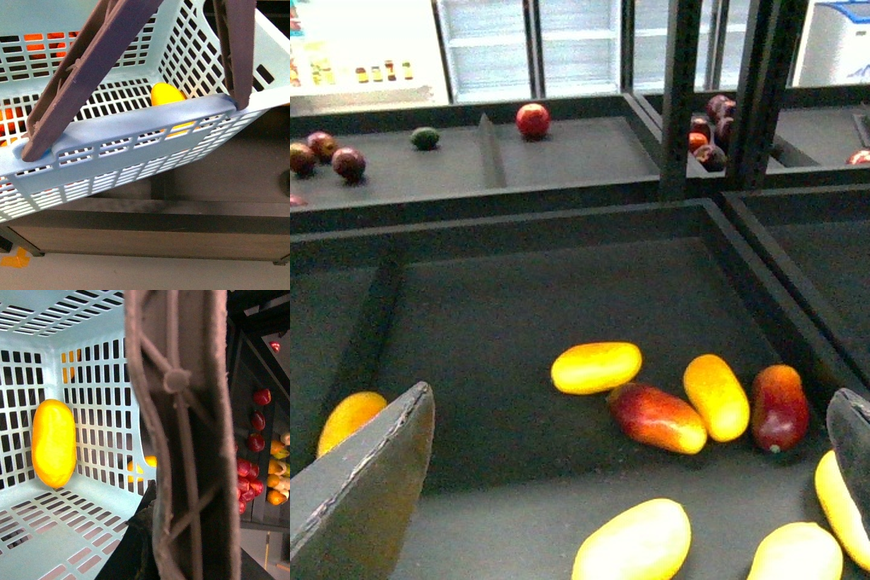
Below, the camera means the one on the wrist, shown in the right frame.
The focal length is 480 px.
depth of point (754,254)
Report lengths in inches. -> 30.6 in
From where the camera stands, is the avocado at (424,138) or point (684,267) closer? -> point (684,267)
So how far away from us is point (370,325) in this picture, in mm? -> 712 mm
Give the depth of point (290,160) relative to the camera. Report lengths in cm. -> 126.1 cm
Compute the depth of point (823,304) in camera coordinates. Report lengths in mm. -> 656 mm
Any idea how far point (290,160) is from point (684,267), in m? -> 1.059 m
